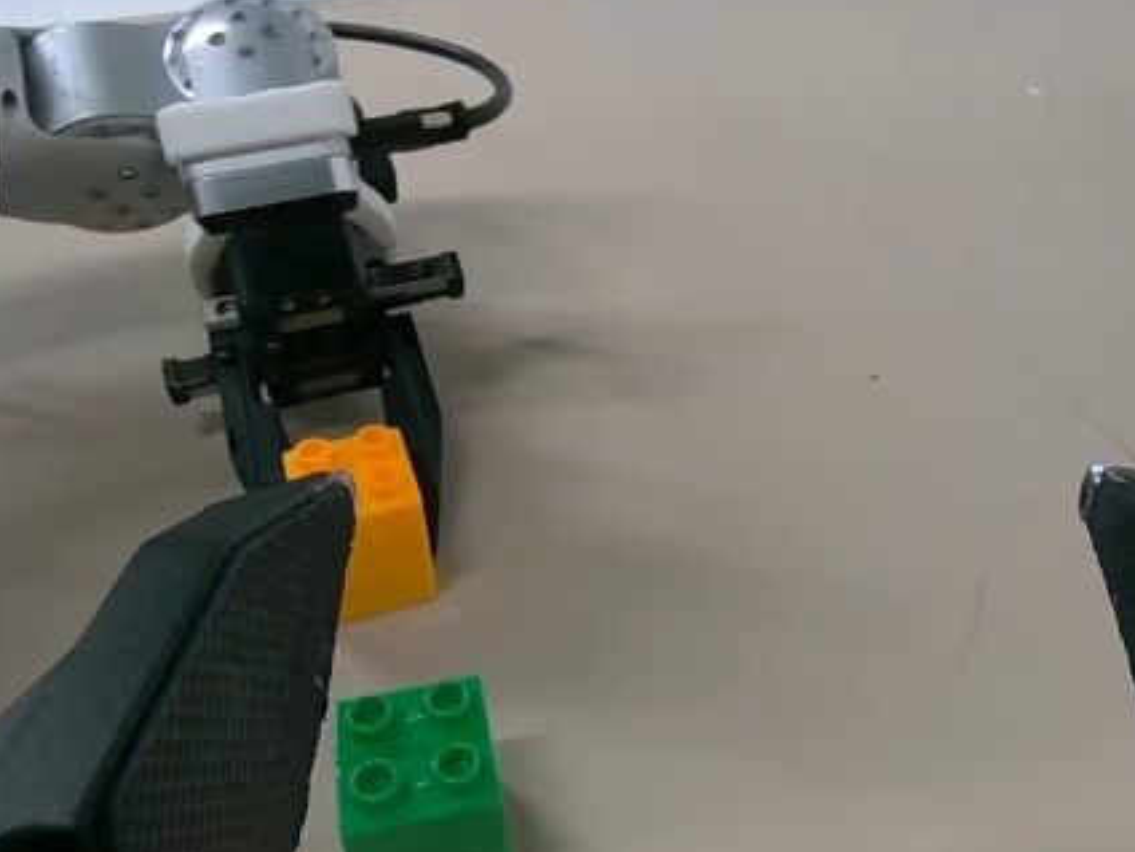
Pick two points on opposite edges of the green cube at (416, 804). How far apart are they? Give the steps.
Physical size ≈ 3.1 cm
Edge pixels: (340, 818), (503, 788)
Size in the image = √((503 − 340)² + (818 − 788)²) = 166 px
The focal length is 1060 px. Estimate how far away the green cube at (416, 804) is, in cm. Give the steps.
Depth = focal length × physical size ÷ size in the image = 1060 × 3.1 ÷ 166 = 19.8 cm
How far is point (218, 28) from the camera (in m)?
0.30
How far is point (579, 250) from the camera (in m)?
0.43
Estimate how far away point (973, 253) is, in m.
0.43
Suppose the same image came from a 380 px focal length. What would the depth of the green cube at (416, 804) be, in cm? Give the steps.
Depth = focal length × physical size ÷ size in the image = 380 × 3.1 ÷ 166 = 7.1 cm
